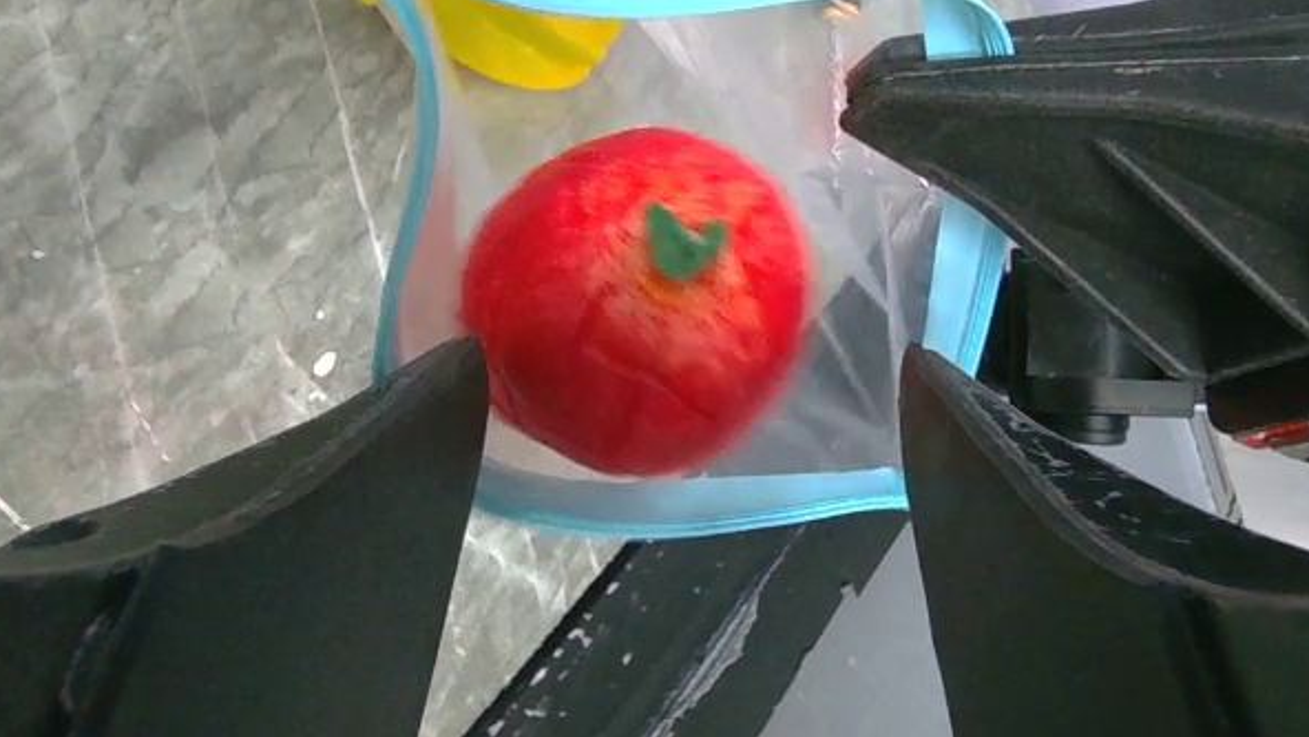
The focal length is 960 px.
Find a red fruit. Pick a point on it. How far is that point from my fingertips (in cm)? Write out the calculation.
Where the fingertips would meet: pixel (692, 364), depth ≈ 14.9 cm
Red fruit: pixel (640, 255), depth ≈ 14.6 cm
Forward = object depth - fingertip depth = 14.6 - 14.9 = -0.3 cm
Right of the fingertips ≈ -0.8 cm
Down from the fingertips ≈ -1.7 cm
Straight-line distance = √(forward² + right² + down²) = √((-0.3)² + (-0.8)² + (-1.7)²) = 1.9 cm
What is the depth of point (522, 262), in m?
0.149
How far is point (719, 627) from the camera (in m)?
0.411
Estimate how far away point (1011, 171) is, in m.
0.148
